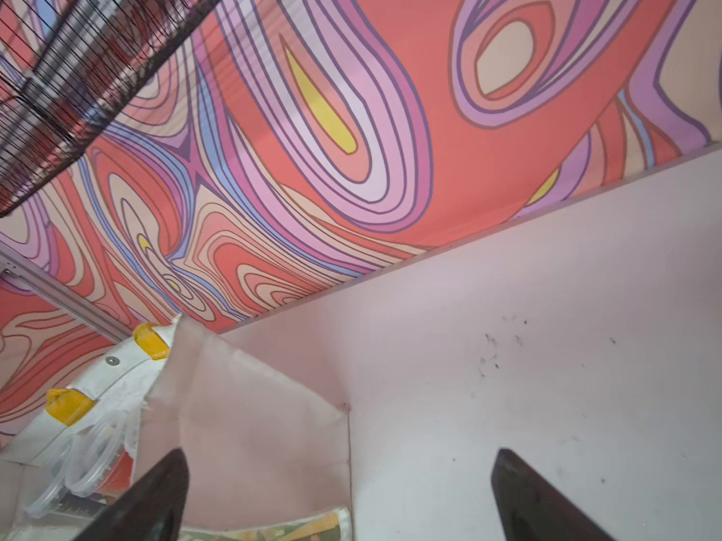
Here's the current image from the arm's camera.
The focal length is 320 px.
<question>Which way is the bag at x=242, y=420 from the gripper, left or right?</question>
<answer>The bag at x=242, y=420? left.</answer>
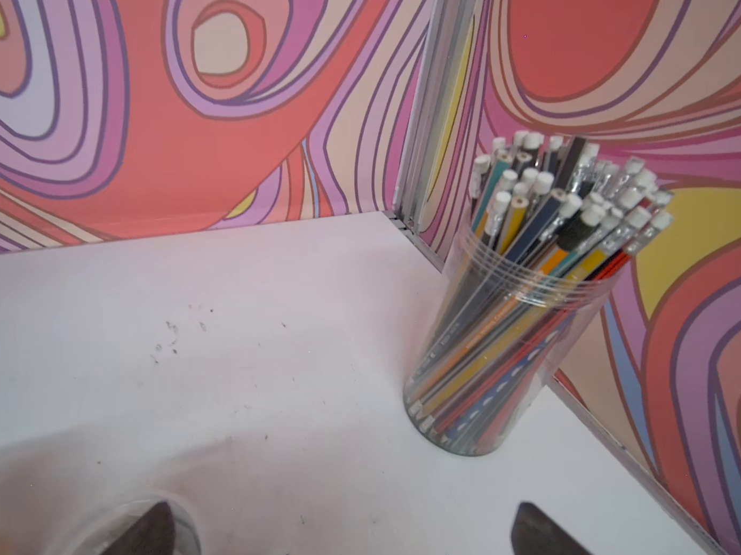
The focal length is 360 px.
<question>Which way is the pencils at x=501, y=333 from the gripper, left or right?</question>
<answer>The pencils at x=501, y=333? right.</answer>
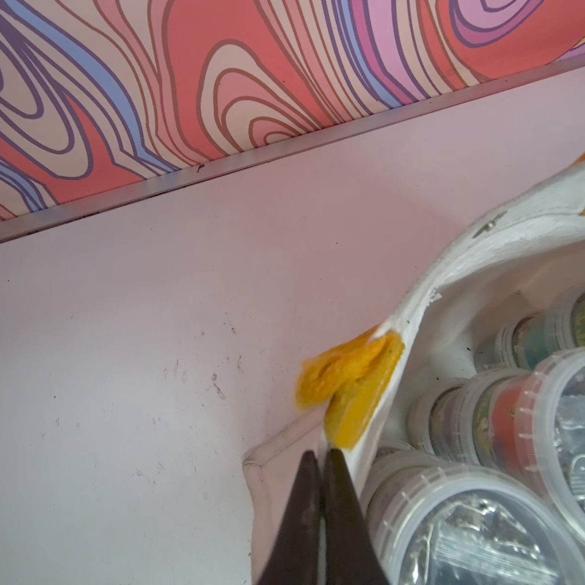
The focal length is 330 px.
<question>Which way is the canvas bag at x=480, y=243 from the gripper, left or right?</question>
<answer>The canvas bag at x=480, y=243? right.</answer>
